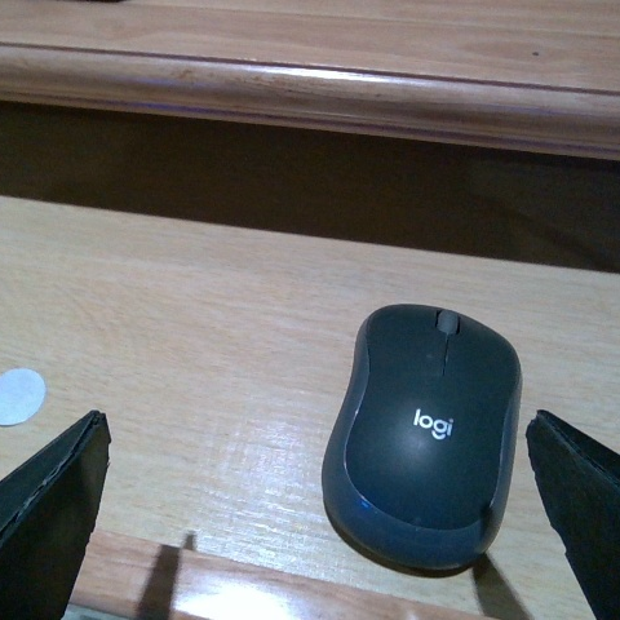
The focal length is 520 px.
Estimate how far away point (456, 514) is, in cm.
14.0
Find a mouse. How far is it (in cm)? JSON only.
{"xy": [419, 457], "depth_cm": 14.5}
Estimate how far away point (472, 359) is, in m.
0.165
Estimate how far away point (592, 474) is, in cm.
8.2
